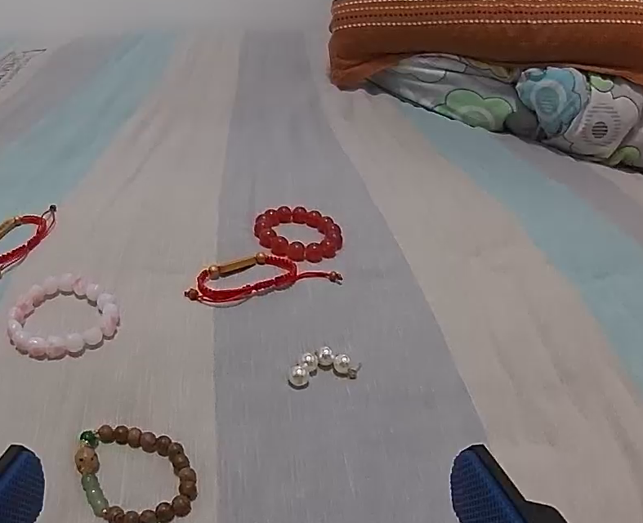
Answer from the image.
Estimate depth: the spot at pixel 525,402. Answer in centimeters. 28.2 centimeters
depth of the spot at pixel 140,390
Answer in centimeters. 25.3 centimeters
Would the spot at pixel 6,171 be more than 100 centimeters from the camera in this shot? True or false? false
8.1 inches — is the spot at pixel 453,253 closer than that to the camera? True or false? false
